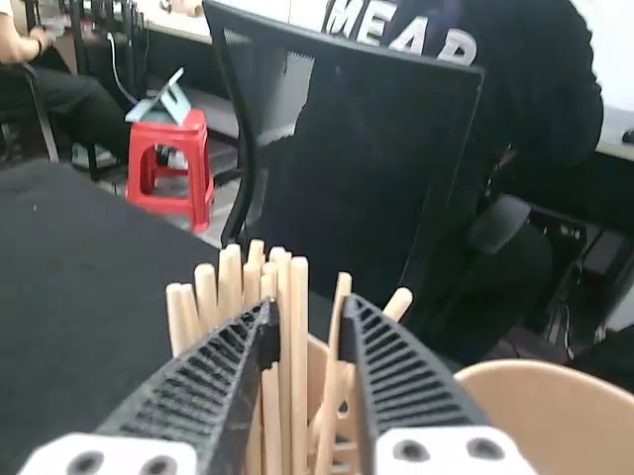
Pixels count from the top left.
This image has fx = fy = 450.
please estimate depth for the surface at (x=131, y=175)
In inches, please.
It's about 58.1 in away.
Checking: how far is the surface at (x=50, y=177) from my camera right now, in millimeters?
Approximately 539 mm.
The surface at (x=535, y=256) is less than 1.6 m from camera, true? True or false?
true
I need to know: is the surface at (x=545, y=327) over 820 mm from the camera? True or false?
true
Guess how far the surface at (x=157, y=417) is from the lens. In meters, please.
Its depth is about 0.085 m.
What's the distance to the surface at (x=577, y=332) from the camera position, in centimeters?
Estimated at 150.9 cm.
